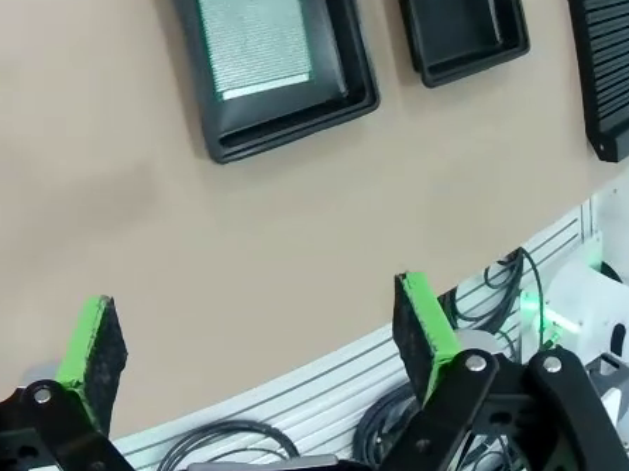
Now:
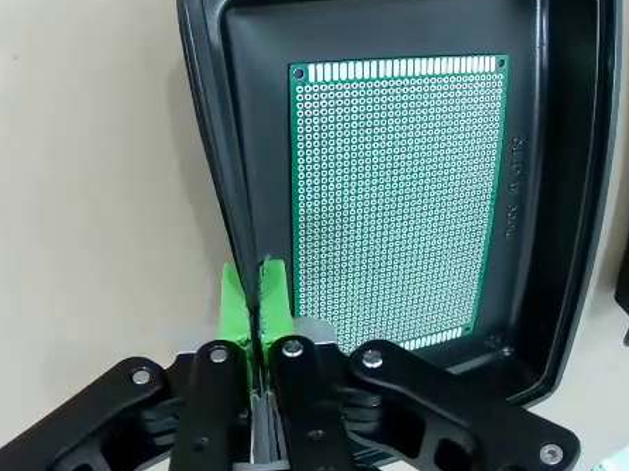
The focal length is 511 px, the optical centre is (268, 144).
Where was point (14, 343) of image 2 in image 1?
[70, 99]
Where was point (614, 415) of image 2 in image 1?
[483, 188]
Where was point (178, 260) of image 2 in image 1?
[148, 38]
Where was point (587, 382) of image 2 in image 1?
[432, 143]
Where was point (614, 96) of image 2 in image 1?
out of view
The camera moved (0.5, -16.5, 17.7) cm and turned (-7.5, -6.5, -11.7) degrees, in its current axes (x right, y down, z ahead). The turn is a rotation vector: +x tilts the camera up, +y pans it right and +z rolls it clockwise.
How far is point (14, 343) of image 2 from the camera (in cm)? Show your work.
Same point in image 1: (70, 99)
Lens distortion: too large to triangulate
Depth by eye ≈ 15.3 cm
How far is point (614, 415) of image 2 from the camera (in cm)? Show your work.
Same point in image 1: (483, 188)
Lens distortion: too large to triangulate
Depth by eye ≈ 27.1 cm
